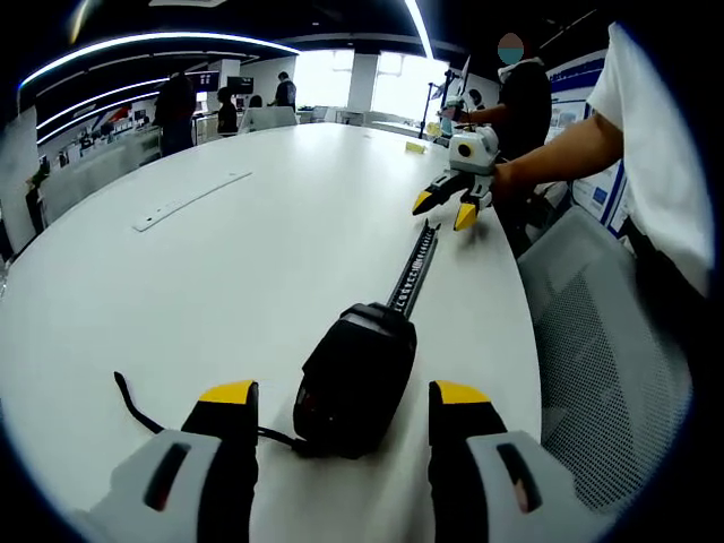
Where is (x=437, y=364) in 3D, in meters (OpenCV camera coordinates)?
(0.071, 0.075, 0.185)

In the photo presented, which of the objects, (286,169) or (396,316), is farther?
(286,169)

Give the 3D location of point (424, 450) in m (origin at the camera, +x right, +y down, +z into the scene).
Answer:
(0.049, 0.121, 0.128)

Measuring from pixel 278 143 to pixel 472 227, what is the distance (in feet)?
2.54

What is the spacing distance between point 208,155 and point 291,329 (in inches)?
30.42

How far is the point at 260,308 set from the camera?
20.5cm

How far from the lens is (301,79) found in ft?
14.31

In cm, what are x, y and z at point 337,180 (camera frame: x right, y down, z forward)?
(-3.6, -20.9, 48.8)

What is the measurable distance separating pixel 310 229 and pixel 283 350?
0.19m

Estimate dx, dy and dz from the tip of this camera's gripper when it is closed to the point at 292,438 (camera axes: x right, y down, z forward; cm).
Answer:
(-4.4, 4.7, 1.1)

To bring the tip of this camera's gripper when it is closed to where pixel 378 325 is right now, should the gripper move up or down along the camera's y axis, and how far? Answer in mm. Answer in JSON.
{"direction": "up", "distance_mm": 36}

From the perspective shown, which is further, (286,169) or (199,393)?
(286,169)

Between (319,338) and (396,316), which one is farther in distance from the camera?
(319,338)

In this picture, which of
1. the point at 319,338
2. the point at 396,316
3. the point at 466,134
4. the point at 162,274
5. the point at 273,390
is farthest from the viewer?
the point at 466,134

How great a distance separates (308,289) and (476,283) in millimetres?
208

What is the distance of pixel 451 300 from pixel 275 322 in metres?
0.18

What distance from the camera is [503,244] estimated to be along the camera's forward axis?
1.251 feet

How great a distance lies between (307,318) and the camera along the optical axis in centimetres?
20.5

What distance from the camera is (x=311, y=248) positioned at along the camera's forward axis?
285 mm

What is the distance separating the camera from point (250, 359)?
16.6 centimetres

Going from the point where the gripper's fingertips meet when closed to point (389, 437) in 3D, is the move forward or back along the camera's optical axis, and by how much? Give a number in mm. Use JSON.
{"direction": "forward", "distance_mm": 20}

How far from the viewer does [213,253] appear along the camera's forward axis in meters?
0.25

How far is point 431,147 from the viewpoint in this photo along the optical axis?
4.175ft

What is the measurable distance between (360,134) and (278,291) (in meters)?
1.29

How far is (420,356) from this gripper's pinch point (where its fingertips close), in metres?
0.09

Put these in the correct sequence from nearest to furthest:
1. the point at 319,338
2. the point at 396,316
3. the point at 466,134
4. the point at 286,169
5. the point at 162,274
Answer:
the point at 396,316, the point at 319,338, the point at 162,274, the point at 466,134, the point at 286,169

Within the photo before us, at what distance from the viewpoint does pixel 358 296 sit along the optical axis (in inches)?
9.23
